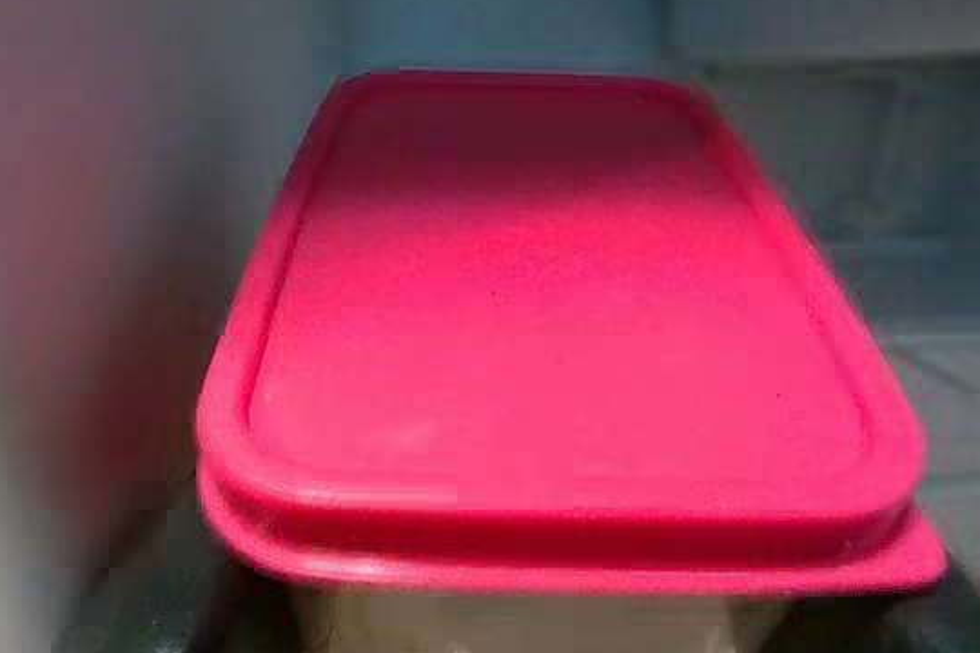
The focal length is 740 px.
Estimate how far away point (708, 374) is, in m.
0.066
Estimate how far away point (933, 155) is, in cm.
38.6
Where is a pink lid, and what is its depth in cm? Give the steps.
Position in the image: (539, 350)
Edges: (227, 327), (871, 339)
Apparent span = sqrt((871 - 227)^2 + (339 - 327)^2) = 644 px
Actual span: about 6.1 cm
Depth = focal length * actual span / apparent span = 740 * 6.1 / 644 = 7.0 cm
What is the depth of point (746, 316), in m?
0.072
